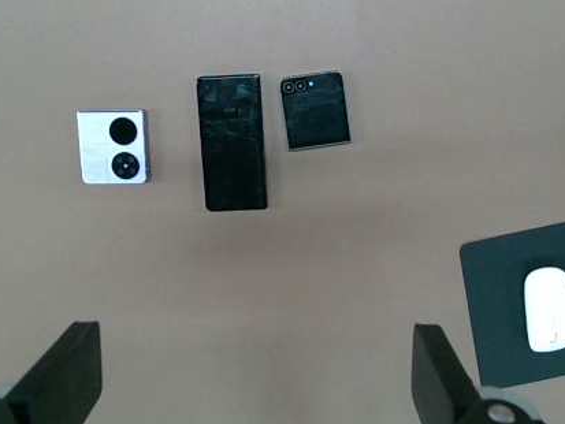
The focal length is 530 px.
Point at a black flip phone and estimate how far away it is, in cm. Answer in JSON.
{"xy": [227, 99], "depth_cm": 59.4}
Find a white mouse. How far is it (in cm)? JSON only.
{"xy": [550, 300], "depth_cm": 63.8}
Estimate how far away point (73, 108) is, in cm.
60.5
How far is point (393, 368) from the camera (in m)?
0.670
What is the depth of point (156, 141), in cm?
61.3
